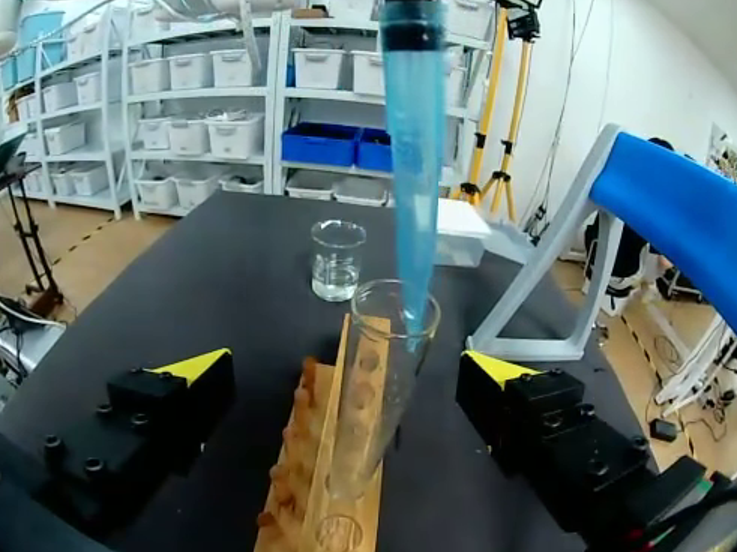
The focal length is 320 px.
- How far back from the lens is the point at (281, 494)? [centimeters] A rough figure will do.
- 17 centimeters
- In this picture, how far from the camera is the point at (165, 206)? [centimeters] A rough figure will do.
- 188 centimeters
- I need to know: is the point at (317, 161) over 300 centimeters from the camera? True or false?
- False
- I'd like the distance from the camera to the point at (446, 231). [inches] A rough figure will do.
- 18 inches
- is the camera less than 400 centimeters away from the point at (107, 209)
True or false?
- True
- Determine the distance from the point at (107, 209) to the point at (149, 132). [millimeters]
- 853 millimeters
